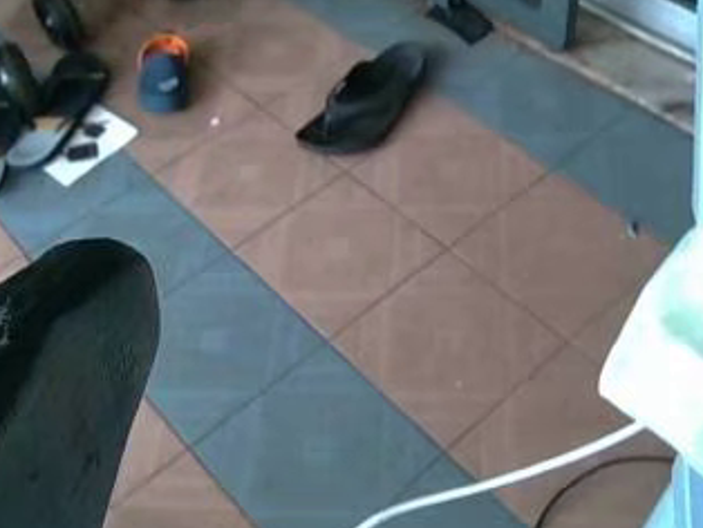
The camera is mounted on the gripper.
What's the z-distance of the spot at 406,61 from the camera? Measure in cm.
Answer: 118.4 cm
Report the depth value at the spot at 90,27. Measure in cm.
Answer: 133.8 cm
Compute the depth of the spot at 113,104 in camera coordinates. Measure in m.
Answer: 1.237 m
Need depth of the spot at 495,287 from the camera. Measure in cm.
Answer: 100.3 cm
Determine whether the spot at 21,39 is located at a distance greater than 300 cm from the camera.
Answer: no
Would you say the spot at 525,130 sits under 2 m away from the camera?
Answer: yes
